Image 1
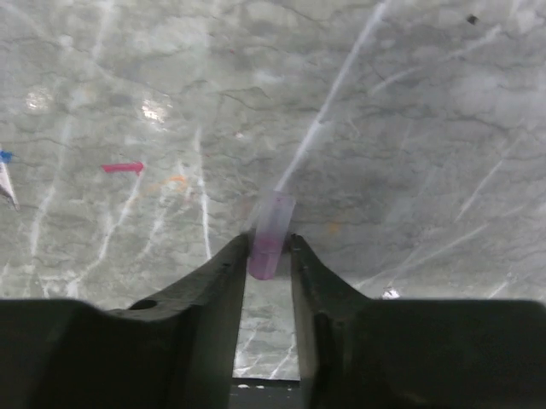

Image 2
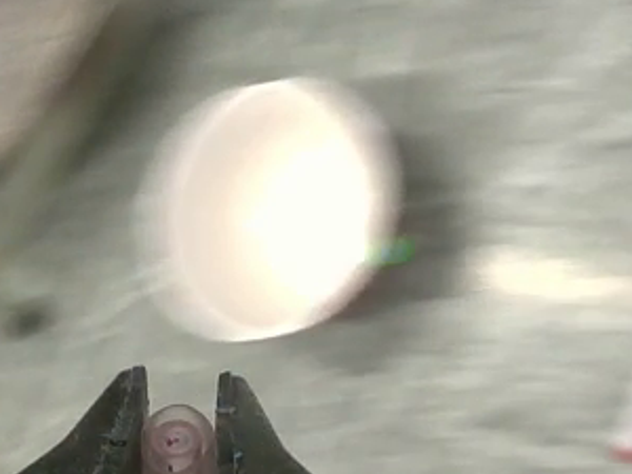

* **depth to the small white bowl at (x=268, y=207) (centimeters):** 41.6
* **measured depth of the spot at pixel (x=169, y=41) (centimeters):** 49.6
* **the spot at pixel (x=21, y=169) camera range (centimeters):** 43.7
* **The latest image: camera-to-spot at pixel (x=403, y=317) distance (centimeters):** 39.4
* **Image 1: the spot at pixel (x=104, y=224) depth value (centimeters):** 14.5
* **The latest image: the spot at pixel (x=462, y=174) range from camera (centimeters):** 39.3
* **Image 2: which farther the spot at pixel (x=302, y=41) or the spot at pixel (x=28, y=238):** spot at pixel (x=28, y=238)
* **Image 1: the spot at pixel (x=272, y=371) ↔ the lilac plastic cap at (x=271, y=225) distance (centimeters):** 10.3
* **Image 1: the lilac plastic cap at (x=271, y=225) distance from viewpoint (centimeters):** 14.5
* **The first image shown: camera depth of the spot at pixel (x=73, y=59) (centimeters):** 11.3
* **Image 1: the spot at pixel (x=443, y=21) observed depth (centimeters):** 11.0
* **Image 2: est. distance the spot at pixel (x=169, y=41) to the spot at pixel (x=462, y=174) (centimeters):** 20.5
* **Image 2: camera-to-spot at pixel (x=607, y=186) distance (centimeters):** 36.2
